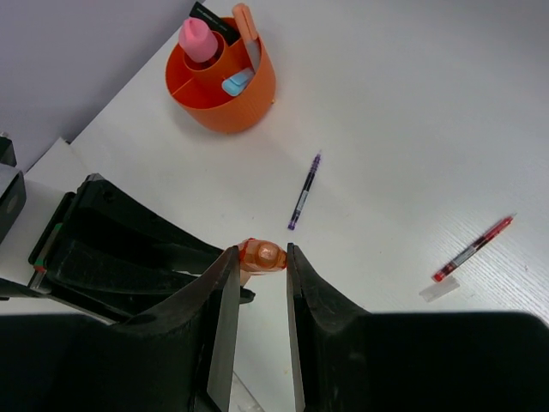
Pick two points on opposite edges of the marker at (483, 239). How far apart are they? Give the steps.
Actual size ≈ 12.3 cm
Edges: (435, 280), (514, 214)
Apparent size = √((514 - 435)² + (280 - 214)²) = 103 px
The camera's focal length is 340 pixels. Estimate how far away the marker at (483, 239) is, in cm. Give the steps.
Distance from the camera = focal length · actual size / apparent size = 340 · 12.3 / 103 = 40.6 cm
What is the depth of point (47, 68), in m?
0.56
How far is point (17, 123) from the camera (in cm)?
58.3
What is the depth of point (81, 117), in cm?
65.3
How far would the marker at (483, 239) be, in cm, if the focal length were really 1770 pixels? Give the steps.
Distance from the camera = focal length · actual size / apparent size = 1770 · 12.3 / 103 = 211.4 cm
